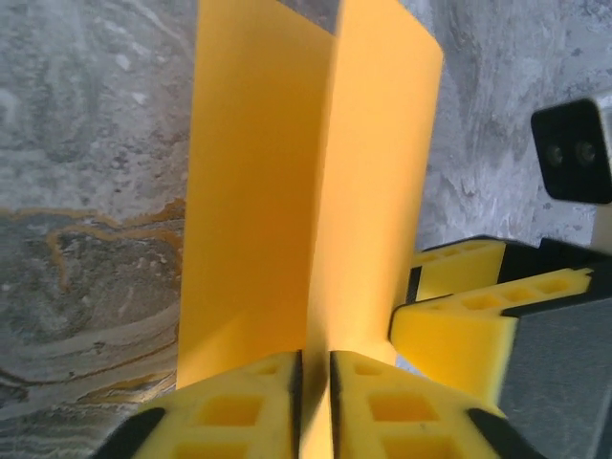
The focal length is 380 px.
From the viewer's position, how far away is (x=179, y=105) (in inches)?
3.23

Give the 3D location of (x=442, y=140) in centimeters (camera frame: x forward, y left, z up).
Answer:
(21.2, -7.4, 5.1)

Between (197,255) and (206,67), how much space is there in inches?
1.75

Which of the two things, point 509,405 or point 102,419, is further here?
point 509,405

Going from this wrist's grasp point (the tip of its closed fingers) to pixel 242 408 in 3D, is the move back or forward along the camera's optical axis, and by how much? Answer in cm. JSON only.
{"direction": "back", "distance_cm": 2.1}

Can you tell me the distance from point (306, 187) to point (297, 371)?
57 millimetres

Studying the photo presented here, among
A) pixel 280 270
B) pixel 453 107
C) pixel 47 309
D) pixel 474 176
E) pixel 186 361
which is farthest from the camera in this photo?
pixel 474 176

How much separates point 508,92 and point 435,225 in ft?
0.54

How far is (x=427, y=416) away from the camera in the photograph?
6.7cm

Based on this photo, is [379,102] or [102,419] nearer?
[102,419]

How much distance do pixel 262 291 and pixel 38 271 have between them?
0.06 metres

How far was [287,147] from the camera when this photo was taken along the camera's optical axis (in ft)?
0.36

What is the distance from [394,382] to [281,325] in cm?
5.5

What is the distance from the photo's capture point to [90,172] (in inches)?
2.76

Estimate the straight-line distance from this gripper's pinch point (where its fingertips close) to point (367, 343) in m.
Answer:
0.03

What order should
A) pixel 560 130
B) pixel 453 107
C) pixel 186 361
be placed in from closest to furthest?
pixel 186 361
pixel 560 130
pixel 453 107

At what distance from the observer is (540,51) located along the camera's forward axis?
390 mm

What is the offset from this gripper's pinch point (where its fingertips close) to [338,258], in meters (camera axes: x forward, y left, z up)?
(0.009, -0.006, 0.027)

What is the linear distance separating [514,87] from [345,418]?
0.35m

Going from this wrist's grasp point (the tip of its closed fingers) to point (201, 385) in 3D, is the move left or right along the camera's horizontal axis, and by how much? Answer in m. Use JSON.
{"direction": "left", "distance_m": 0.022}

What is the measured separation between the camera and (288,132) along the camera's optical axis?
107 millimetres

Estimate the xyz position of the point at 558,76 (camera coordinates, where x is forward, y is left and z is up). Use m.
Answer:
(0.519, -0.348, 0.214)

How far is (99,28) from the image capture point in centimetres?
6.7

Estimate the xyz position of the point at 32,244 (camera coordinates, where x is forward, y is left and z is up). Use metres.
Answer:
(0.065, 0.049, -0.002)

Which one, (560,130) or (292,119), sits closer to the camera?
(292,119)

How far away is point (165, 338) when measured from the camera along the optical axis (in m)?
0.09

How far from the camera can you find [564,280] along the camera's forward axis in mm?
122
